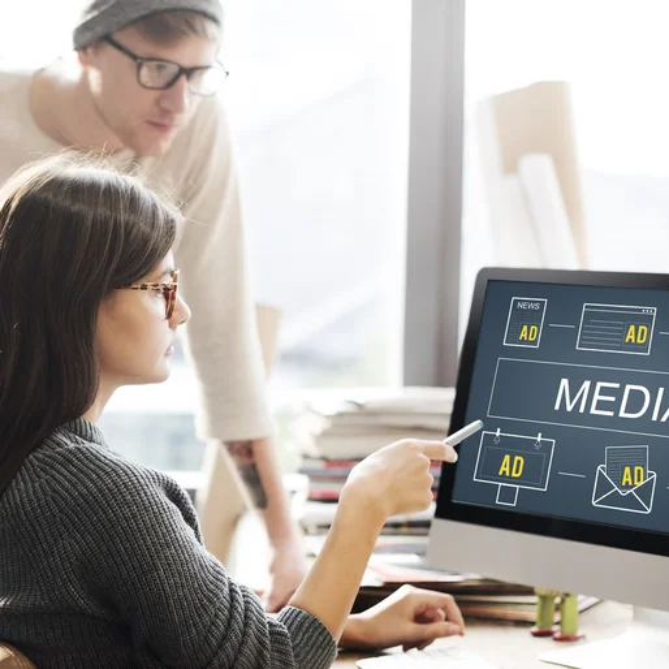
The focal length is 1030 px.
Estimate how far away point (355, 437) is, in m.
1.88
